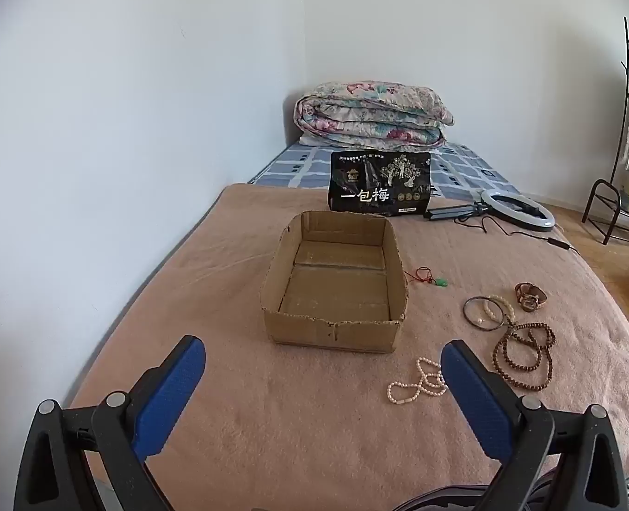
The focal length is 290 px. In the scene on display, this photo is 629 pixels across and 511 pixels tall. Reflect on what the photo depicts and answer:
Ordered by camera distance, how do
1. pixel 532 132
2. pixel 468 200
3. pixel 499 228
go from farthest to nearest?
pixel 532 132, pixel 468 200, pixel 499 228

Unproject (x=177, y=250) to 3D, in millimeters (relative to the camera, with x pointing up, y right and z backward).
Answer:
(11, -275, -526)

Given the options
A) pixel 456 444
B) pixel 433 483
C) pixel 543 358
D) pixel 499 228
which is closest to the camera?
pixel 433 483

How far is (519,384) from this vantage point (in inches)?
10.47

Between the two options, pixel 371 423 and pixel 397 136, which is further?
pixel 397 136

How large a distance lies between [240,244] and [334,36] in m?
1.52

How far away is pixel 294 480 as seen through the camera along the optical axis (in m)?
0.21

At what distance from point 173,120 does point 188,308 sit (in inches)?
14.50

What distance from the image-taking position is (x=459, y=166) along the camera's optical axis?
1.11m

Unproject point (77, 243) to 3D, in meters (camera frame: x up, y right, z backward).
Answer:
(0.018, -0.333, -0.298)

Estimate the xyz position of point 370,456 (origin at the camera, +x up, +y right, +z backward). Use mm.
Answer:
(-199, 54, -228)

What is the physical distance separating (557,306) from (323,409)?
0.45 meters

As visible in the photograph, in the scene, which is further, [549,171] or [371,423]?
[549,171]

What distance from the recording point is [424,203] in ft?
2.09

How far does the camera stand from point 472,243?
0.55m

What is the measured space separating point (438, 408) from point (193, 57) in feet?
2.50

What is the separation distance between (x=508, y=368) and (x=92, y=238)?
0.61m

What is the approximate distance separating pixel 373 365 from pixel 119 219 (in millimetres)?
436

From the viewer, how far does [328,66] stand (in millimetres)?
1447

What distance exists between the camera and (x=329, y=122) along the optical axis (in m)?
1.21

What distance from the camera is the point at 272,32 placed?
869 millimetres

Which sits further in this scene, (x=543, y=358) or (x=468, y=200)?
(x=468, y=200)

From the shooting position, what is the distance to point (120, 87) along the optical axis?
1.021ft
